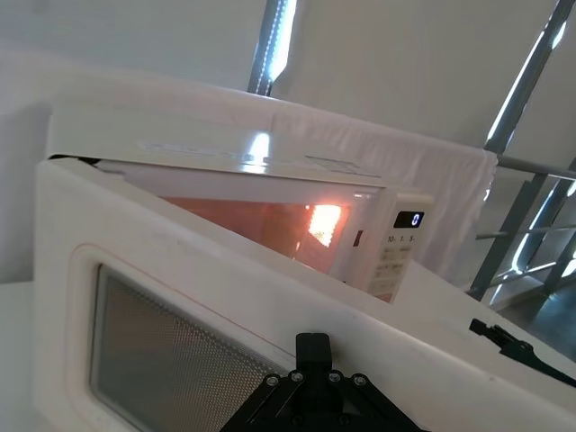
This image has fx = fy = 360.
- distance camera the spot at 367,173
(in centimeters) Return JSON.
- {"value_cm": 48.9}
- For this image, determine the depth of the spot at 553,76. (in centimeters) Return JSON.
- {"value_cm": 174.9}
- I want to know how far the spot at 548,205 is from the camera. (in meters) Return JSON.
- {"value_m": 2.441}
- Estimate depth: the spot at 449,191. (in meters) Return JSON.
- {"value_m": 1.186}
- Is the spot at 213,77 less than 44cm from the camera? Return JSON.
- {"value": false}
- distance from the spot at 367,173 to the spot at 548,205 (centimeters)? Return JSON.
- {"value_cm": 257.0}
